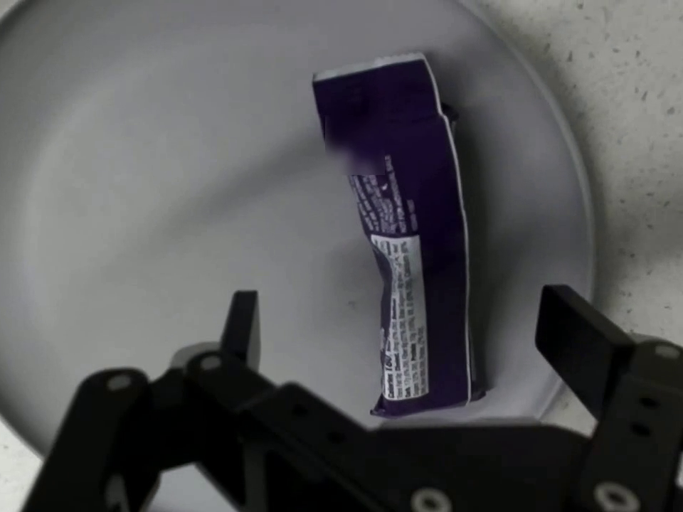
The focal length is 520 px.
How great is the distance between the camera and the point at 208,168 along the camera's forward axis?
0.658ft

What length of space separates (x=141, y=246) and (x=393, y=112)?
0.117 meters

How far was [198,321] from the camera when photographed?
22.5 centimetres

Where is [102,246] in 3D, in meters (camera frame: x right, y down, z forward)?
(-0.101, -0.004, 0.212)

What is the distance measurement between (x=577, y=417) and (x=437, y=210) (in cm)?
13.5

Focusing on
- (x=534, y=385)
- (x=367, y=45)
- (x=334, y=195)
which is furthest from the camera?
(x=534, y=385)

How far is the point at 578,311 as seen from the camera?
14.1 cm

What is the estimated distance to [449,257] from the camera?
184 mm

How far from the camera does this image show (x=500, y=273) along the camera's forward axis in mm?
215

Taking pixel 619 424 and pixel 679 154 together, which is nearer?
pixel 619 424

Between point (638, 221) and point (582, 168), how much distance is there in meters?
0.043

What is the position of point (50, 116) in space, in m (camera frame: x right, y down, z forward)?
(-0.112, -0.053, 0.191)

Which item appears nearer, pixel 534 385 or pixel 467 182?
pixel 467 182

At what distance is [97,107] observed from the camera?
19.1 centimetres

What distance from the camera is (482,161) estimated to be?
0.199m

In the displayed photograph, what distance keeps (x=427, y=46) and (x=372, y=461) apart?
150mm

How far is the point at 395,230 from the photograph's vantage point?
0.177 meters

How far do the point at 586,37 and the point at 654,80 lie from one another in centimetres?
3.0

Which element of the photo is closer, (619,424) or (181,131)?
(619,424)

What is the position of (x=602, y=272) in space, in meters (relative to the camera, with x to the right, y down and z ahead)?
(0.105, 0.007, 0.220)

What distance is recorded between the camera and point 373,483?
0.242 ft

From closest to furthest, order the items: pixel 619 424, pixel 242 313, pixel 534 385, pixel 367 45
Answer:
pixel 619 424
pixel 242 313
pixel 367 45
pixel 534 385

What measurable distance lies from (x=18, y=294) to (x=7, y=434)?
0.087 meters
